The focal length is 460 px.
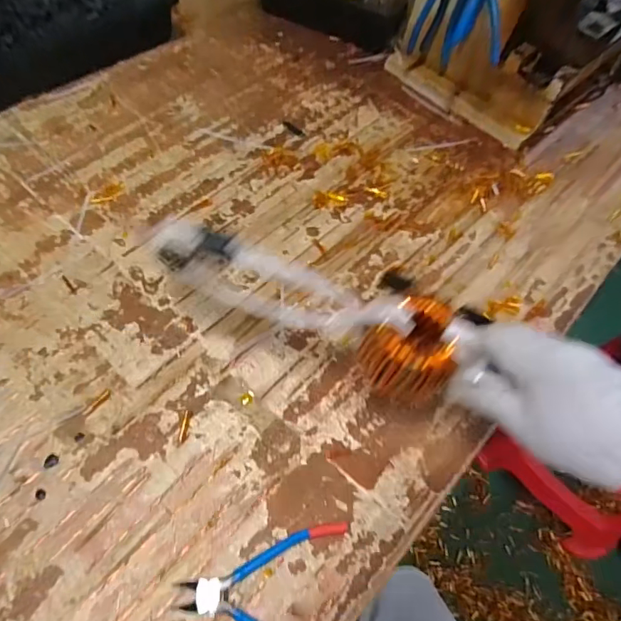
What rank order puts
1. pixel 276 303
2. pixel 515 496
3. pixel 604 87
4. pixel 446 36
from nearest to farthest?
pixel 276 303
pixel 446 36
pixel 604 87
pixel 515 496

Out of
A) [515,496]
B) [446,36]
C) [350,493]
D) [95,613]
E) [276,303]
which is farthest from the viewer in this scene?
[515,496]

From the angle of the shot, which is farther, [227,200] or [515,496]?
[515,496]

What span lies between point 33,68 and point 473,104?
628 millimetres

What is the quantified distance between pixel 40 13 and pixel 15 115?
14.9cm

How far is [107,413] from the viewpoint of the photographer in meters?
0.413

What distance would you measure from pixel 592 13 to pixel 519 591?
1116 mm

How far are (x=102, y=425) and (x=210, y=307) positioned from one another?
0.169 m

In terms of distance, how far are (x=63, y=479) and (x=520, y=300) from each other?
0.526m

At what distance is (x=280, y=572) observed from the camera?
0.362m

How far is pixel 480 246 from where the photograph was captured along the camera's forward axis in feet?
2.027

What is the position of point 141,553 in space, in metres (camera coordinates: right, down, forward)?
(-0.142, 0.204, 0.352)

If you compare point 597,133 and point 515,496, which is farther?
point 515,496

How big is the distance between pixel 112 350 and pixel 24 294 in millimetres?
123

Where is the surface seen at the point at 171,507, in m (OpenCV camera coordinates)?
(-0.123, 0.174, 0.377)

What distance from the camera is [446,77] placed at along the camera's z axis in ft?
2.530

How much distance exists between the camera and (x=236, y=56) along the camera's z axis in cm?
76.4

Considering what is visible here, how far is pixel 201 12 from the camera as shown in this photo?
32.93 inches

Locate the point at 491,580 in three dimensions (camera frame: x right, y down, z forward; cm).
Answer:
(42.6, 64.2, 108.0)

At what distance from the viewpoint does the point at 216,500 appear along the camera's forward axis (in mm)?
387

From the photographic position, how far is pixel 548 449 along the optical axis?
1.123 ft

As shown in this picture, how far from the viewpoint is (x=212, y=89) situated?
71.6 cm

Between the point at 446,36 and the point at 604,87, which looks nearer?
the point at 446,36
